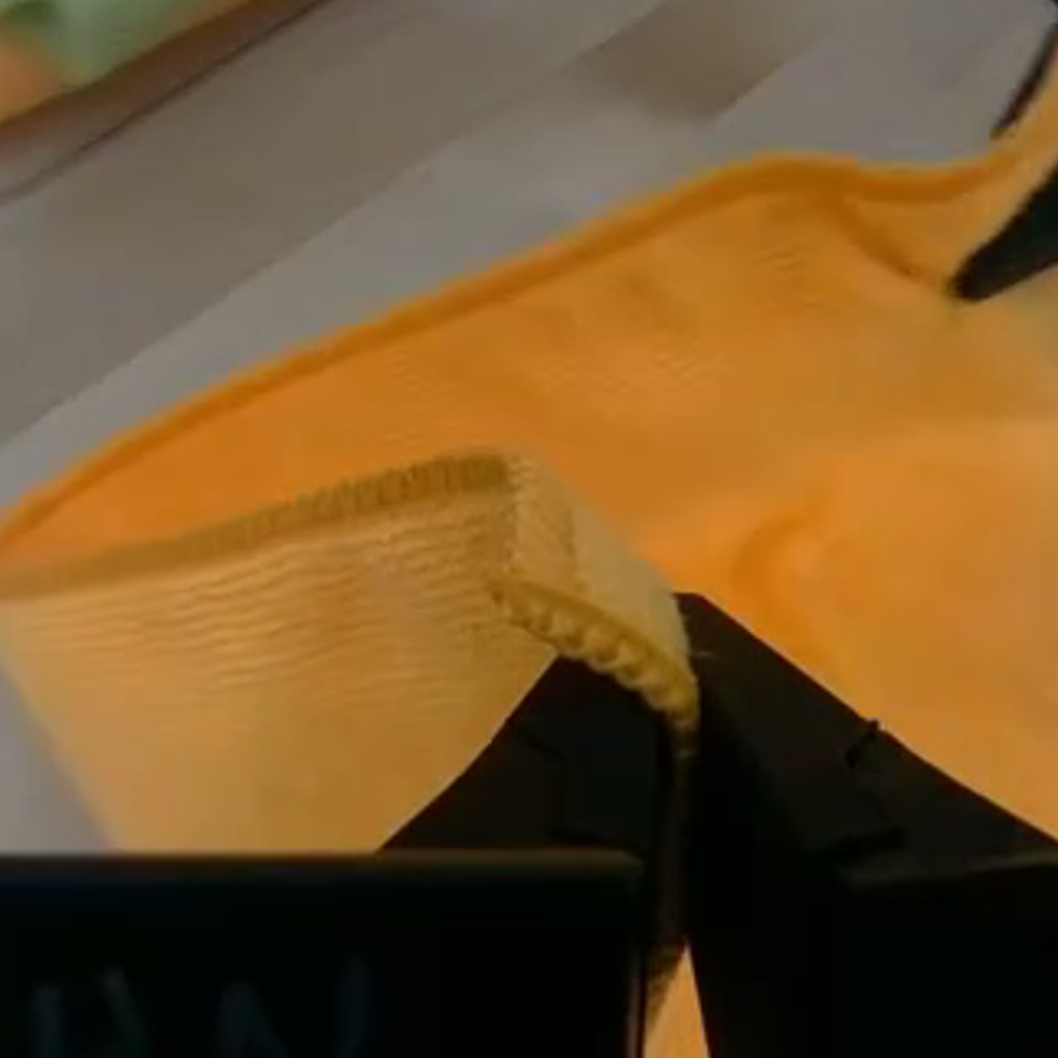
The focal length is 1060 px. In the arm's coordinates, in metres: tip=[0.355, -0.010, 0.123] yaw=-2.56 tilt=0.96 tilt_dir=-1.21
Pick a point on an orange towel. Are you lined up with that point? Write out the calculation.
Orange towel: at (948, 499)
Going straight down, the gripper lands at: (413, 907)
Gap right in the picture ≈ 0.130 m
Gap up in the picture ≈ 0.105 m
Picture right, in the arm's axes = (cos(yaw), sin(yaw)) = (cos(-2.56), sin(-2.56)) = (-0.836, -0.549)
Picture up, in the arm's axes = (-sin(yaw), cos(yaw)) = (0.549, -0.836)
Move = gap right · picture right + gap up · picture up = 0.130 · (-0.836, -0.549) + 0.105 · (0.549, -0.836) = (-0.051, -0.159) m
Goal = tip + move = (0.355, -0.010) + (-0.051, -0.159) = (0.304, -0.169) m
Distance to move = √((-0.051)² + (-0.159)²) = 0.167 m
Lined up (within 0.02 m)? 0.167 ≥ 0.02, so no
